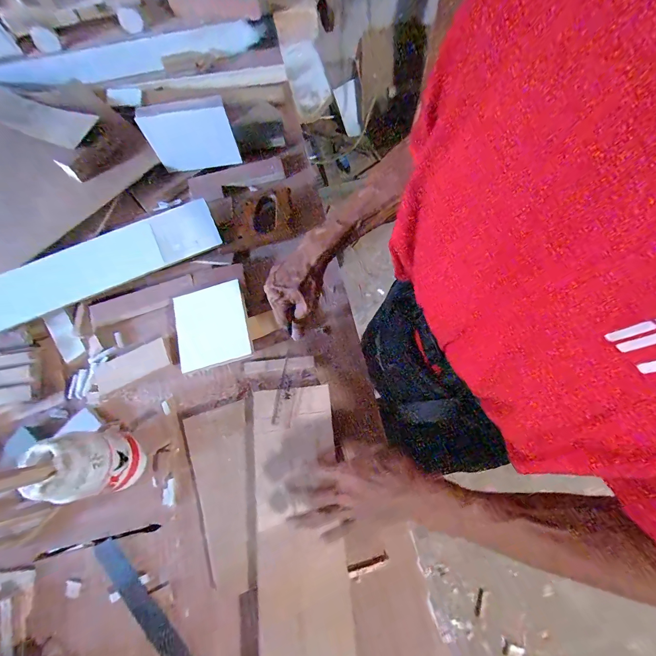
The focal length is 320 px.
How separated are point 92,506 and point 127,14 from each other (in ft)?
3.260

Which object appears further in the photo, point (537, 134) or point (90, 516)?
point (90, 516)

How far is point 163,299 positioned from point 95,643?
0.467 metres

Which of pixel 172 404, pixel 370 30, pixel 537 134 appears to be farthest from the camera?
pixel 370 30

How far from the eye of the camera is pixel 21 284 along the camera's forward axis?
567 mm

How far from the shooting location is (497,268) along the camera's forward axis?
314mm

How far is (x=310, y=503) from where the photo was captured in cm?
37.4

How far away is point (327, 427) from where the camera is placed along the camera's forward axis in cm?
43.2

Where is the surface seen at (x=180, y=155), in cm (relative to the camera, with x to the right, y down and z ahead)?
(-28.4, -33.1, 60.8)

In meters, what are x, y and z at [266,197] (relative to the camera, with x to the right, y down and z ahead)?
(-0.114, -0.243, 0.587)

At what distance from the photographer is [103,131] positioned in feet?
1.879

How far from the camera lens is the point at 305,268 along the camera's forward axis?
1.385 feet

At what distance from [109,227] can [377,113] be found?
140.6cm

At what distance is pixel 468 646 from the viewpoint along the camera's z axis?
0.390m

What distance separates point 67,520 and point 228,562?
0.795ft

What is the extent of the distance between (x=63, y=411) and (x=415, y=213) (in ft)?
1.946

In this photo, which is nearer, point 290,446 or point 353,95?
point 290,446

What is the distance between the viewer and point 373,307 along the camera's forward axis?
1370 mm

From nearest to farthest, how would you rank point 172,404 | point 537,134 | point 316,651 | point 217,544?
point 537,134
point 316,651
point 217,544
point 172,404

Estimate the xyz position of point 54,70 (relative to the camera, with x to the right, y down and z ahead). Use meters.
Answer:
(-0.652, -0.614, 0.753)

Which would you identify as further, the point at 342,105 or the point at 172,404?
the point at 342,105

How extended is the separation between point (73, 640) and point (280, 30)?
1.148m

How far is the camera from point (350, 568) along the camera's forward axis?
412 millimetres
